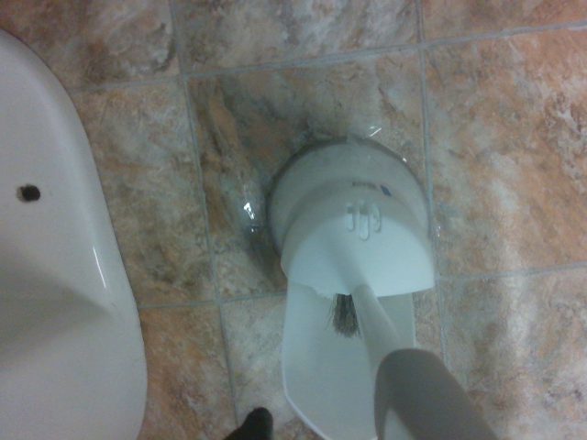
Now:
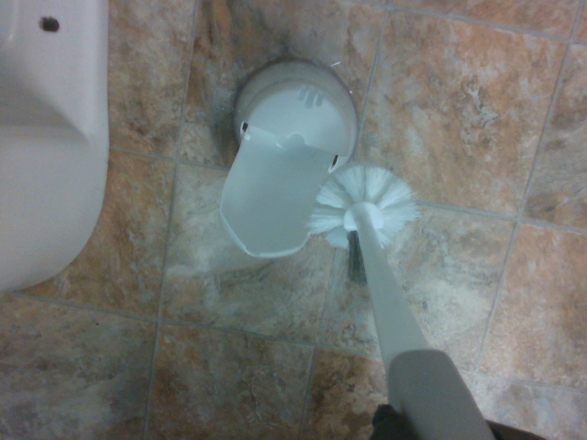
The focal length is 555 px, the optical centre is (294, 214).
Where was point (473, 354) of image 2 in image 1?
out of view
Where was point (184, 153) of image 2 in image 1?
[225, 290]
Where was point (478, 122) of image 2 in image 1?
[581, 148]
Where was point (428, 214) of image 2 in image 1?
[551, 280]
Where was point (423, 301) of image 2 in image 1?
[574, 389]
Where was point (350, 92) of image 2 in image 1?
[404, 159]
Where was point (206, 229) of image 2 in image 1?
[276, 370]
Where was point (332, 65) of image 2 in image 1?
[371, 135]
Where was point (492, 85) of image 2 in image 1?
[584, 98]
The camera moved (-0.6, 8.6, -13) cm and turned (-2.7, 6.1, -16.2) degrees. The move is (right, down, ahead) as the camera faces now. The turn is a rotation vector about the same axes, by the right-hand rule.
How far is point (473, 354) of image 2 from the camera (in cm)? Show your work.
Same point in image 1: out of view, so can't triangulate
Depth by eye ≈ 68.6 cm
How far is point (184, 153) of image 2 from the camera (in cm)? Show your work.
Same point in image 1: (225, 290)
Lens distortion: small
Without the rotation = (225, 290) rotated by (2.7, -6.1, 16.2) degrees = (150, 234)
Disparity in y = 234 − 153 = 81 px
Pixels from centre = 234 − 214 = 20 px
Depth = (focal length × move down − pixels from centre × move ahead) ÷ disparity = (555 × 8.6 − 20 × (-13)) ÷ 81 = (4773 − (-260)) ÷ 81 = 5033 ÷ 81 = 62.1 cm
